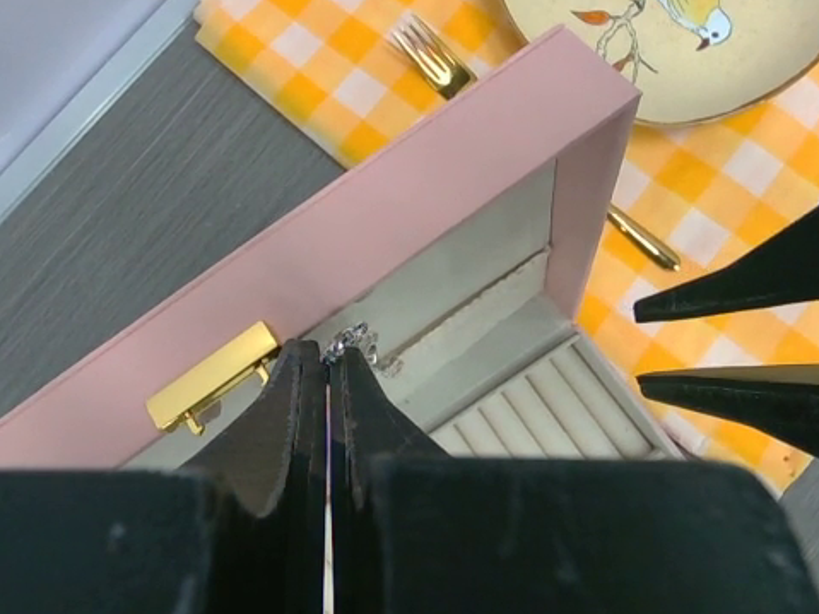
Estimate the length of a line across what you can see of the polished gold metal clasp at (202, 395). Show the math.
Physical span ≈ 3.1 cm
Opposite edges: (157, 427), (278, 343)
Span in the image = √((278 − 157)² + (427 − 343)²) = 147 px
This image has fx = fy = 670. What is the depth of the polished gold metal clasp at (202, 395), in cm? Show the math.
Distance = focal length × physical span ÷ span in the image = 670 × 3.1 ÷ 147 = 14.1 cm
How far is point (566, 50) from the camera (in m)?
0.155
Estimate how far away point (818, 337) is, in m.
0.356
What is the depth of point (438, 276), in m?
0.221
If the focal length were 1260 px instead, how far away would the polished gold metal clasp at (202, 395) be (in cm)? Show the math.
Distance = focal length × physical span ÷ span in the image = 1260 × 3.1 ÷ 147 = 26.6 cm
